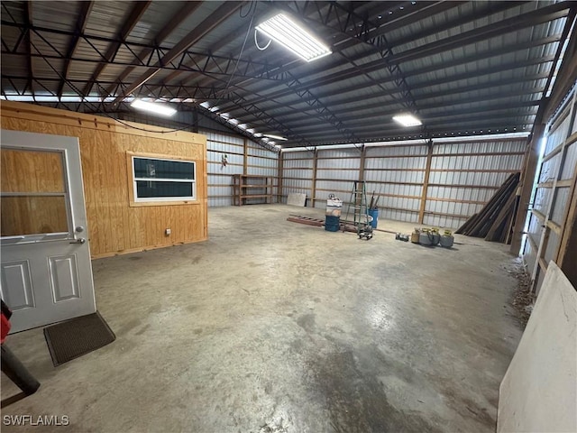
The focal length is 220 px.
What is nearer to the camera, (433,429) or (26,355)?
(433,429)

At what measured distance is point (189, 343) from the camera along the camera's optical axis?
2.28 metres

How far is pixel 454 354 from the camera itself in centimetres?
228

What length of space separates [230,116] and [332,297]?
12.2m

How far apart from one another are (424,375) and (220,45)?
24.2 ft

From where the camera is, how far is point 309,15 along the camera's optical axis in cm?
445

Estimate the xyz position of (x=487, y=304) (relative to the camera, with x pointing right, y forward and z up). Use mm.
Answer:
(2967, 3338, -1312)

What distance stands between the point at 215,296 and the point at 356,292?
2.15 metres

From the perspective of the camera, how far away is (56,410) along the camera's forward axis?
1.57 metres

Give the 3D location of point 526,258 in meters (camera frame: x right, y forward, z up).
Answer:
(5.46, 5.14, -0.96)

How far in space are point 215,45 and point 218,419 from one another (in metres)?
7.24

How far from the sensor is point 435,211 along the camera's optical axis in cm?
995

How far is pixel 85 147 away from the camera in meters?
4.00

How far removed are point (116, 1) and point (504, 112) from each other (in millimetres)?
10367

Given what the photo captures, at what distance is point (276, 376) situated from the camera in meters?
1.93

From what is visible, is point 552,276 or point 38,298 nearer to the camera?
point 552,276

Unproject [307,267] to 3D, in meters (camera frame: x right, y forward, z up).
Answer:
(0.39, 4.48, -1.02)

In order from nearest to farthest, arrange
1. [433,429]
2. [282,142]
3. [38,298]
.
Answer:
[433,429] < [38,298] < [282,142]

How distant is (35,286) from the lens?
2402 mm

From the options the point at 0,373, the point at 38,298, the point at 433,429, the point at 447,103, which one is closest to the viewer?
the point at 433,429

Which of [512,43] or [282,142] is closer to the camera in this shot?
[512,43]

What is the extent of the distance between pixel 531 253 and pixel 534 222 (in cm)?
92

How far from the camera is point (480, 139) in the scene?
8.80 meters
